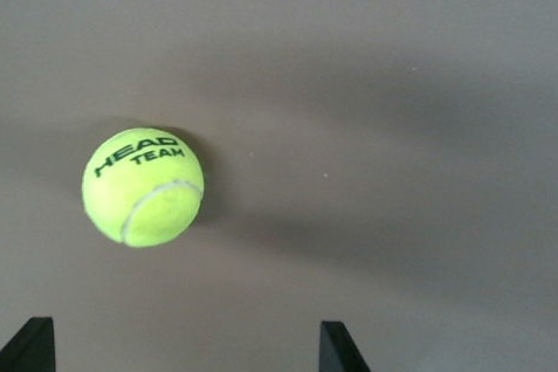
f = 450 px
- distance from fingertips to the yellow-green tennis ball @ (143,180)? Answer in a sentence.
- The separation between the fingertips and the yellow-green tennis ball @ (143,180) measures 8 cm.
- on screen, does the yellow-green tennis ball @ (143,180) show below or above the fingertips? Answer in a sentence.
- The yellow-green tennis ball @ (143,180) appears above the fingertips in the photo.
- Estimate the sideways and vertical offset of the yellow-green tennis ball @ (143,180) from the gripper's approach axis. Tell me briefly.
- It's 3 cm to the left and 5 cm up.
